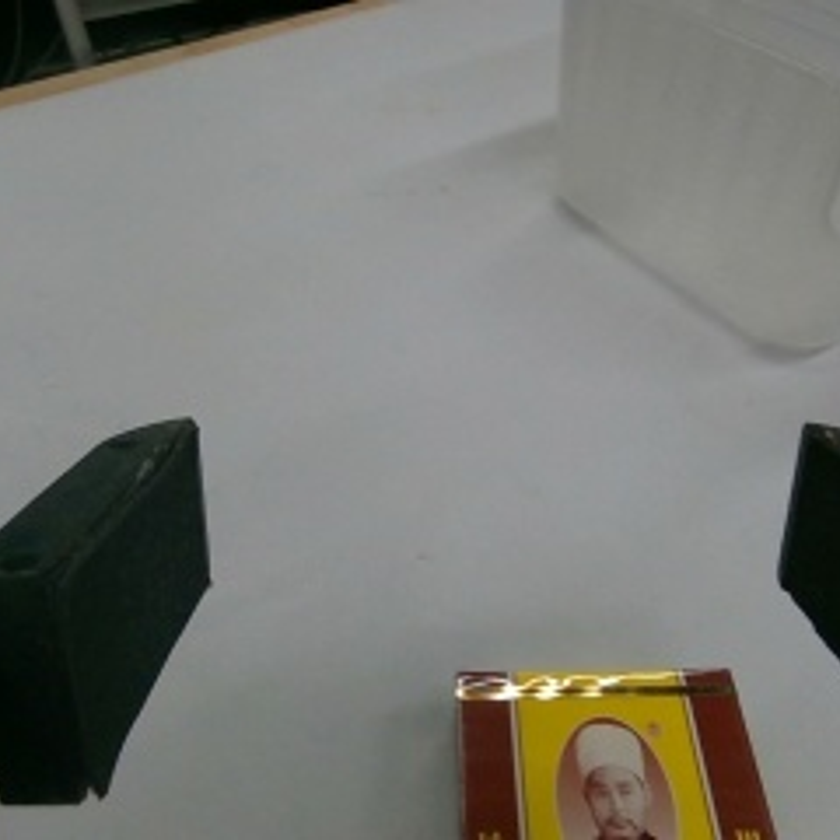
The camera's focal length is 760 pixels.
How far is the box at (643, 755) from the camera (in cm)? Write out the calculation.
Real size ≈ 5.7 cm
Opposite edges: (461, 758), (751, 754)
Size in pixels = √((751 - 461)² + (758 - 754)²) = 290 px
Depth = focal length · real size / size in pixels = 760 · 5.7 / 290 = 14.9 cm
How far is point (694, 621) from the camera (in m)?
0.195
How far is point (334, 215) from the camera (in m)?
0.313
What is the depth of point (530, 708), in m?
0.155
